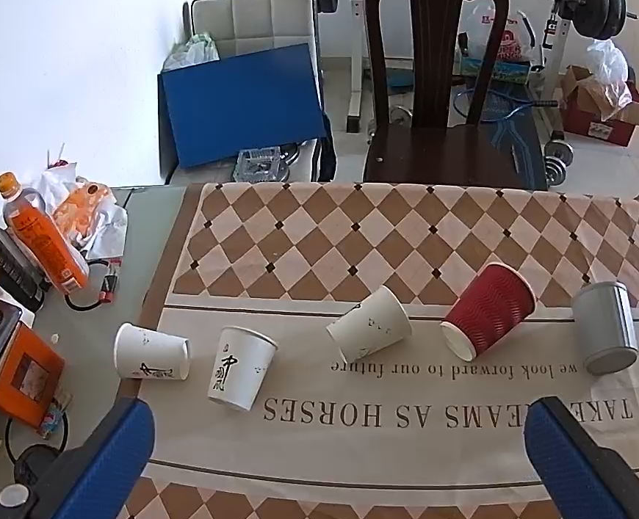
Input: Hey, which is nearer the camera, the checkered tablecloth @ (408, 514) or the red ribbed cup @ (488, 302)?
A: the red ribbed cup
B: the checkered tablecloth
Output: B
Input: Hey, which is nearer the camera, the orange bottle @ (44, 237) or the grey mug @ (604, 329)?
A: the orange bottle
B: the grey mug
Output: B
Input: Hey, which is nearer the camera, the dark wooden chair @ (437, 79) or point (579, 412)?
A: point (579, 412)
B: the dark wooden chair @ (437, 79)
Output: A
Input: Hey, which is nearer the camera, point (32, 277) or point (443, 40)?
A: point (443, 40)
B: point (32, 277)
Output: B
Input: Hey, which is nearer the camera, point (156, 85) or point (210, 487)?
A: point (210, 487)
B: point (156, 85)
Output: A
Input: Hey, which is nearer the camera, point (568, 120) or point (24, 133)?
A: point (24, 133)
B: point (568, 120)
Output: A
Input: How far do you reckon the orange bottle @ (44, 237) is from the dark wooden chair @ (437, 79)?
A: 1.19 m
B: 1.70 m
Output: A
Input: How far apart, point to point, are the checkered tablecloth @ (408, 514) and point (32, 277)?
A: 1.00 m
B: 0.31 m
C: 0.46 m
D: 0.68 m
Output: D
